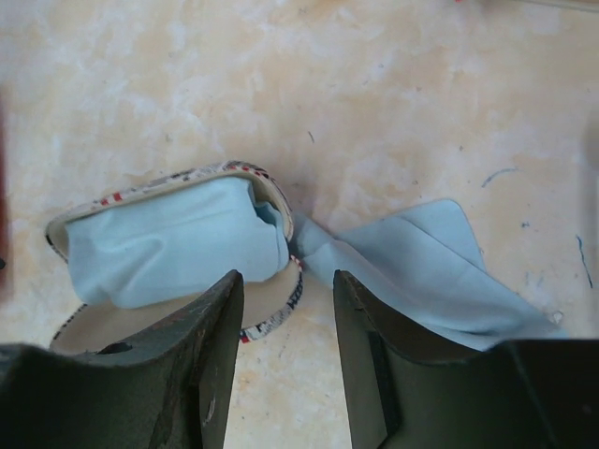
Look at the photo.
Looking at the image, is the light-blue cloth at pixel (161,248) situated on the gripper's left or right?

left

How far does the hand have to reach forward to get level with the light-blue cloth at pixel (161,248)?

roughly 58 mm

